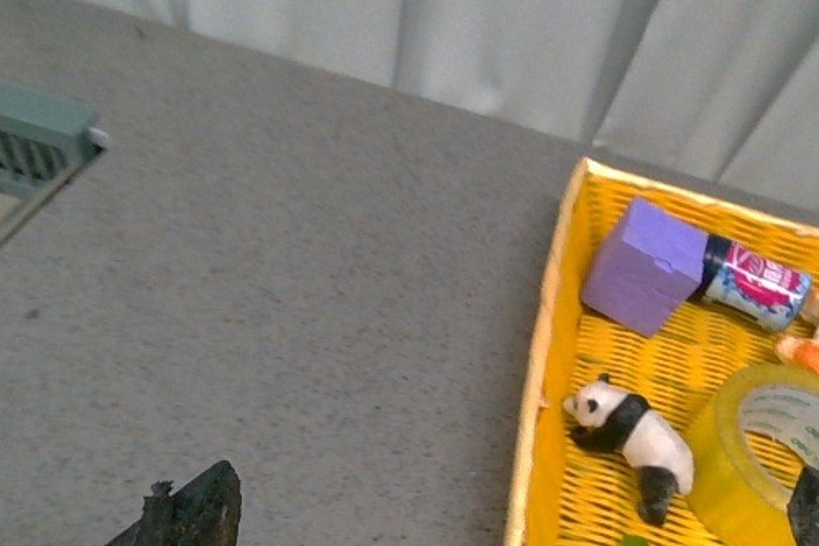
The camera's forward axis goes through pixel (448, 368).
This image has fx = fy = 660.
[request] Report x, y, z in centimeters for the tape, relative to the camera, with axes x right, y down, z forward.
[reply] [20.7, 2.2, 40.3]
[request] How far is the panda from the fingertips along the camera's axes (x right, y down, z forward)? Express x, y, z in centimeters as the signed offset from the fingertips to it.
[reply] [8.6, 1.2, 26.6]
